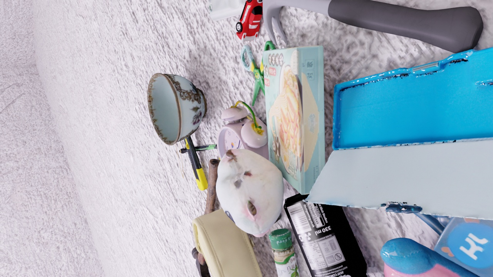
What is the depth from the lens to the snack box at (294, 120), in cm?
51.8
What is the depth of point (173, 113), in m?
0.750
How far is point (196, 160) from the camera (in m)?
0.851
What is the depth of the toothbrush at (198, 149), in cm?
86.2
